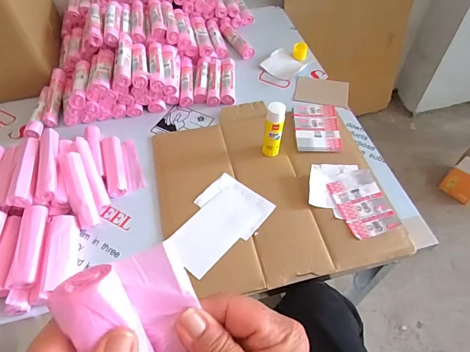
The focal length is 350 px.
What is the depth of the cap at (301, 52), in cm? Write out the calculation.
Opposite edges: (300, 42), (300, 61)
True size ≈ 4.4 cm
Size in the image = 61 - 42 = 19 px
Distance = focal length * true size / size in the image = 350 * 4.4 / 19 = 81.1 cm
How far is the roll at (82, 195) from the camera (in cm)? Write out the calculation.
Opposite edges: (65, 153), (89, 228)
True size ≈ 12.3 cm
Size in the image = sqrt((89 - 65)^2 + (228 - 153)^2) = 79 px
Distance = focal length * true size / size in the image = 350 * 12.3 / 79 = 54.5 cm
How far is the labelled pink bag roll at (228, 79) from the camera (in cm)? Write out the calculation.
Opposite edges: (227, 58), (227, 105)
True size ≈ 9.9 cm
Size in the image = 105 - 58 = 47 px
Distance = focal length * true size / size in the image = 350 * 9.9 / 47 = 73.7 cm
